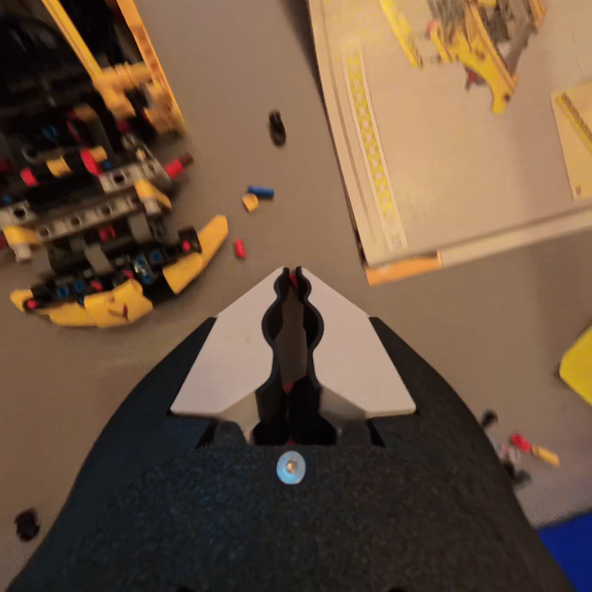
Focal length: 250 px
Question: checking depth order, the half-built yellow model at (96, 198) or pixel (456, 166) nearer the camera?
Answer: half-built yellow model at (96, 198)

Question: checking depth order, pixel (107, 96) or the blue pin at (261, 191) nearer the camera?
Answer: pixel (107, 96)

Question: Checking: how far is the open instruction book at (448, 128) from my camera right now, in cm? Just the number.
Answer: 15.7

Question: In this image, is pixel (0, 388) over 6.4 cm away from the camera? Reply YES or NO.
Answer: YES

Question: How far off is pixel (416, 110) from whoever took this picture, in cm? Just the number.
Answer: 15.5

